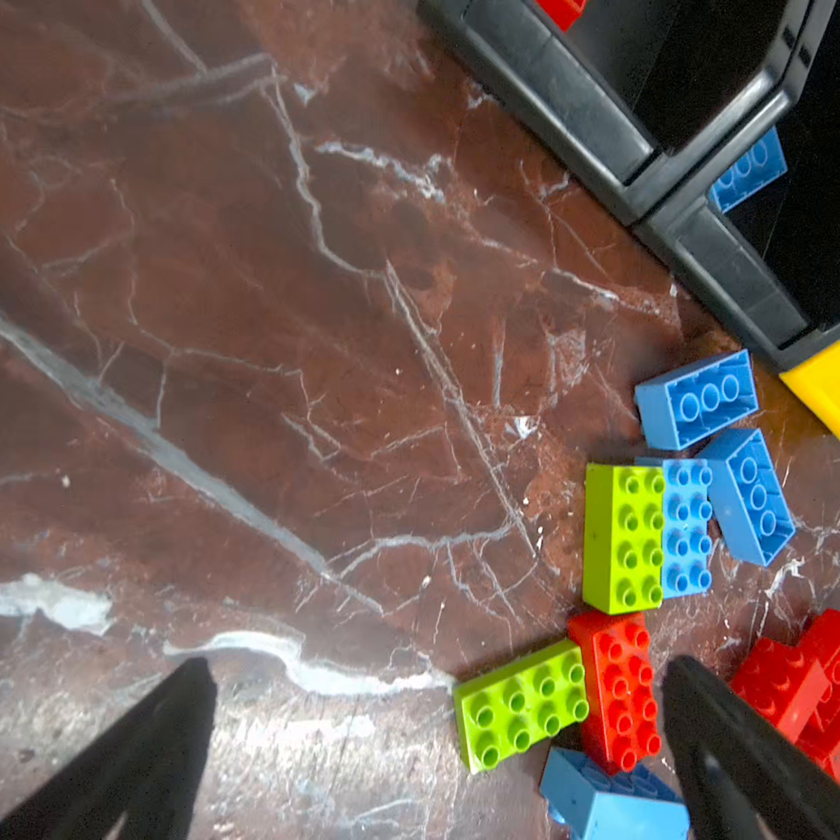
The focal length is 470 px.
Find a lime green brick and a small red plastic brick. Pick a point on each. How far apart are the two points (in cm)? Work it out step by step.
Lime green brick: at (514, 707), depth ≈ 20.3 cm
Small red plastic brick: at (621, 736), depth ≈ 22.0 cm
Offset across the image ≈ 5.7 cm
Depth offset = 22.0 - 20.3 = 1.7 cm
Straight-line distance = √(offset across the image² + depth offset²) = √(5.7² + 1.7²) = 5.9 cm
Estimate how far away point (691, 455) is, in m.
0.266
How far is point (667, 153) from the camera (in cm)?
19.2
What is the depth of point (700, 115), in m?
0.193
